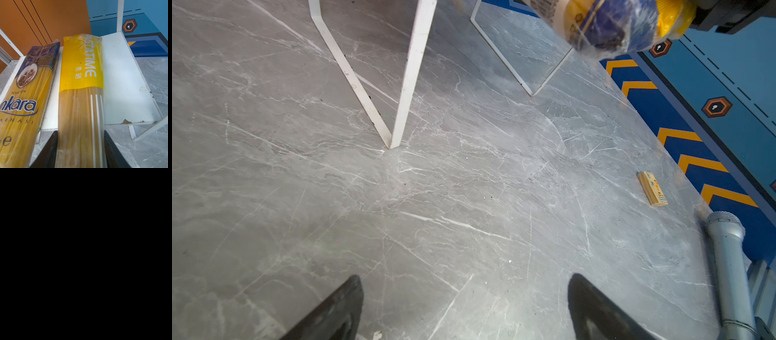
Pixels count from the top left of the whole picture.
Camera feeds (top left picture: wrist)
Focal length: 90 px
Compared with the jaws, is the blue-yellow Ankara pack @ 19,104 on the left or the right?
Left for the blue-yellow Ankara pack @ 19,104.
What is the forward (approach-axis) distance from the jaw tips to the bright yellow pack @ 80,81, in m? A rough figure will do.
That'd be 0.05 meters.
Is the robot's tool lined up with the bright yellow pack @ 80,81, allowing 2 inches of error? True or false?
true
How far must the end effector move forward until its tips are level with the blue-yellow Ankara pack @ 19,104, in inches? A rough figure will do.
About 2 inches along the axis.
